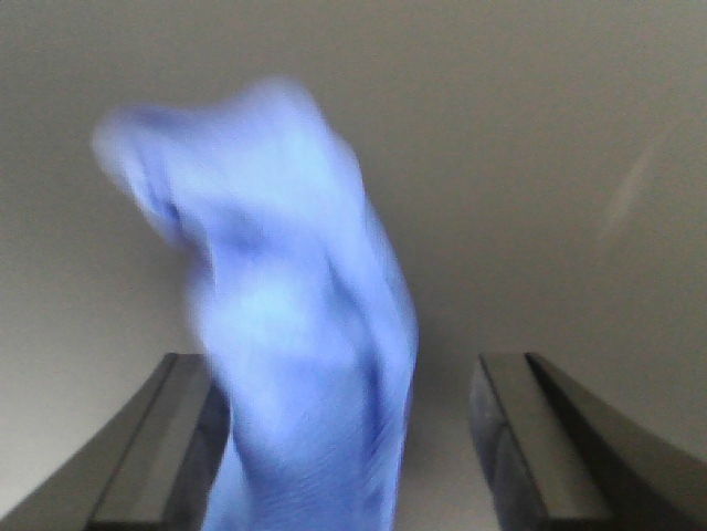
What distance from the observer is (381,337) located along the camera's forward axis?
0.204 metres

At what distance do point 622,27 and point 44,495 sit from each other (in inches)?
11.06

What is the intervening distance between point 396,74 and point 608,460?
189mm

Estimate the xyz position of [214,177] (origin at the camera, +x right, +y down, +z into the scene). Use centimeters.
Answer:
(-5.3, -2.7, 21.6)

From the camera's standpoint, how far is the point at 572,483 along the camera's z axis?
78mm

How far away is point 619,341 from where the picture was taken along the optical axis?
207 mm

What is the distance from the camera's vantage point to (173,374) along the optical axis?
3.98 inches

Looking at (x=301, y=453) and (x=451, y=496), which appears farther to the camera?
(x=451, y=496)

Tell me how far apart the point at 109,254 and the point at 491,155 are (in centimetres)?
15.2

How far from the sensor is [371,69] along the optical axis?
0.769 ft

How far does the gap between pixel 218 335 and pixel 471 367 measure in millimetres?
91

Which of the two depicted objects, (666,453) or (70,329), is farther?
(70,329)

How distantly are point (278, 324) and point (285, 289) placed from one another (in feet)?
0.044

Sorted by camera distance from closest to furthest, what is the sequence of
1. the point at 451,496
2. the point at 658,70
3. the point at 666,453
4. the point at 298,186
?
the point at 666,453 → the point at 451,496 → the point at 298,186 → the point at 658,70

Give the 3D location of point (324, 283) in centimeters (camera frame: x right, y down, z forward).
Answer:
(-0.9, 1.2, 18.4)

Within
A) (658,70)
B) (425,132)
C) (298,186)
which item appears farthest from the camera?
(658,70)

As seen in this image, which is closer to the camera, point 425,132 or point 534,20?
point 425,132

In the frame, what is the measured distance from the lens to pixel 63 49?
222 mm

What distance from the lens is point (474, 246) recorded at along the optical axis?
21.3 centimetres

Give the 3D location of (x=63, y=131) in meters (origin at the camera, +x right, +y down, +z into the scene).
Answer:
(-0.109, -0.044, 0.211)

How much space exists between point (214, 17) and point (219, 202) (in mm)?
87

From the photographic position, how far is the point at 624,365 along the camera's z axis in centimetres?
20.4

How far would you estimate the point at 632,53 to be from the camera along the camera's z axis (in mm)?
252
